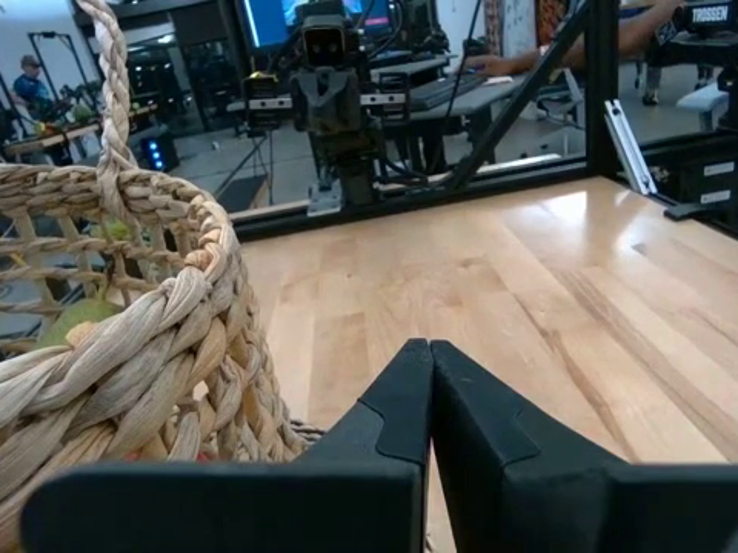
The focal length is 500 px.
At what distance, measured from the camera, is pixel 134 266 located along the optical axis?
283mm

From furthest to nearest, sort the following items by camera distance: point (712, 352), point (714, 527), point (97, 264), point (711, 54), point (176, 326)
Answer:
point (711, 54), point (712, 352), point (97, 264), point (176, 326), point (714, 527)

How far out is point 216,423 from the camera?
0.349 feet

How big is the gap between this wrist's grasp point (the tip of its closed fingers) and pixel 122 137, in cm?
19.8

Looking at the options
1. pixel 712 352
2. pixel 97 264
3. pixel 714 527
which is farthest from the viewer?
pixel 712 352

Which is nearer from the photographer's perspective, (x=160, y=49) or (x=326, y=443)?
(x=326, y=443)

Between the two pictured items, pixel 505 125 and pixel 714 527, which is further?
pixel 505 125

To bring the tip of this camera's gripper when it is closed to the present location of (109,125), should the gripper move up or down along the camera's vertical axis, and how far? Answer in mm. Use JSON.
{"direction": "up", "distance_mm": 90}

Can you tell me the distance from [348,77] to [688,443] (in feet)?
1.455

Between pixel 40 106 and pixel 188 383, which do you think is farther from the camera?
pixel 40 106

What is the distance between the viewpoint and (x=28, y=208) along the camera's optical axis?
0.825 ft

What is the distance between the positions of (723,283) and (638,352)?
132mm

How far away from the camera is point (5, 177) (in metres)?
0.243

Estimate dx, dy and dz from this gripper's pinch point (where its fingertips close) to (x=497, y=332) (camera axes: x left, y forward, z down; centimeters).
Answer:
(-9.5, 30.6, 2.7)

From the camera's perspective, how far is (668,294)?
0.416 metres

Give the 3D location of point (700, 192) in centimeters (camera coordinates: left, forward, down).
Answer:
(-51.3, 75.2, -13.0)

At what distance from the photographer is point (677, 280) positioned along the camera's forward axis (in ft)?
1.423

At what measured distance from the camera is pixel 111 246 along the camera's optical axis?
0.267 meters

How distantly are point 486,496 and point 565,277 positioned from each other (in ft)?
1.478

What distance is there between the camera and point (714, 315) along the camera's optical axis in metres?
0.377

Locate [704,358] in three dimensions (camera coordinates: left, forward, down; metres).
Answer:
(-0.233, 0.336, 0.057)

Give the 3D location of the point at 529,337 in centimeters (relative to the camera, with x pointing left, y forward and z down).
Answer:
(-13.0, 39.9, 4.9)

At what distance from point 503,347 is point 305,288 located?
10.10 inches

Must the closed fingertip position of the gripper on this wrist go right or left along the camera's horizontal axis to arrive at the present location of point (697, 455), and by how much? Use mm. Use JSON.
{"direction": "right", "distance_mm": 168}

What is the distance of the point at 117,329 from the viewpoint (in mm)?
93

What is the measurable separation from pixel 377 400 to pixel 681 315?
1.298 ft

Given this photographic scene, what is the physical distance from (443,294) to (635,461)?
24.9cm
